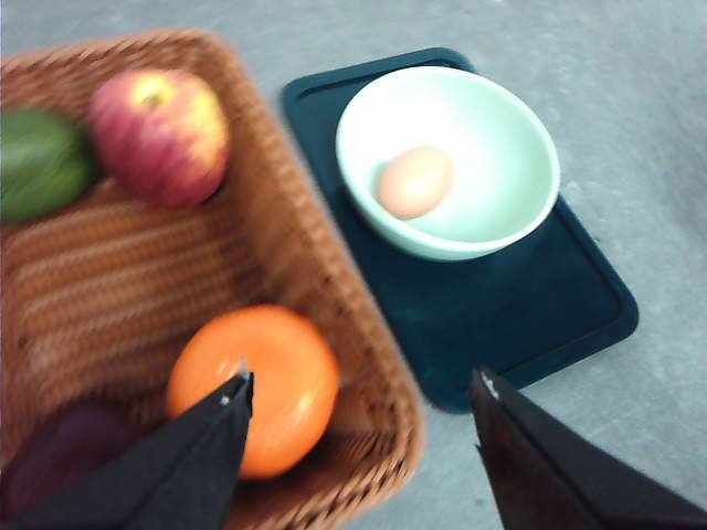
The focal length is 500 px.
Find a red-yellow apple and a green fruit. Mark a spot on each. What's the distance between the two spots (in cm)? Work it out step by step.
Red-yellow apple: pixel (158, 120), depth ≈ 25.9 cm
Green fruit: pixel (50, 166), depth ≈ 26.9 cm
Gap in the image plane ≈ 6.5 cm
Depth gap = 26.9 - 25.9 = 1.0 cm
Total distance = sqrt(gap in the image plane^2 + depth gap^2) = sqrt(6.5^2 + 1.0^2) = 6.6 cm
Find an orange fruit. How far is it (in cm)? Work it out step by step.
Pixel: (291, 359)
Edges: (198, 332), (319, 437)
Span in pixels = sqrt((319 - 198)^2 + (437 - 332)^2) = 160 px
True span ≈ 7.3 cm
Depth = focal length * true span / span in pixels = 500 * 7.3 / 160 = 22.8 cm
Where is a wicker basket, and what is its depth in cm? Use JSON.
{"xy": [112, 281], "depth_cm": 28.9}
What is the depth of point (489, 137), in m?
0.36
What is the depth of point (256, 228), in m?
0.30
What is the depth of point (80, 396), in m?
0.26
